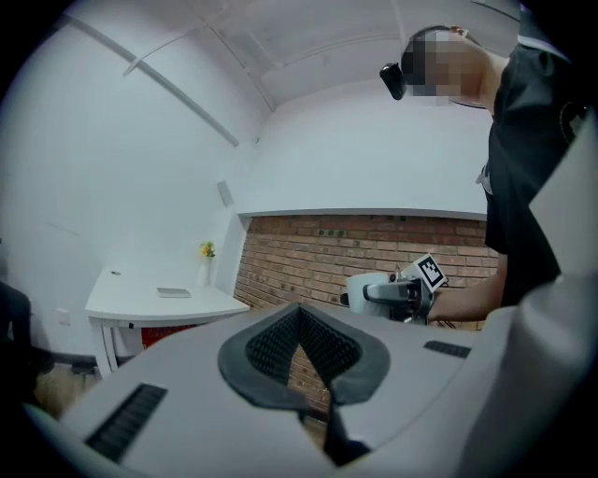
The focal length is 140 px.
distance camera pixel (x=229, y=209)
Give it in cm. Answer in JSON.
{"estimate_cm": 115.5}
Give the depth of pixel (x=212, y=268) relative to the camera. Give it in cm. Answer in JSON.
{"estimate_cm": 101.4}
Taking 30 centimeters as the threshold, is pixel (x=329, y=203) beyond it from the camera? Answer in JSON.
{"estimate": true}
Roughly how far is pixel (x=263, y=185) from pixel (x=212, y=268) in the actual scene? Give it in cm. Answer in JSON.
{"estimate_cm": 79.1}
How far into the scene is pixel (x=263, y=185), counting from the camera? Give it in cm. Answer in JSON.
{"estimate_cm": 110.8}
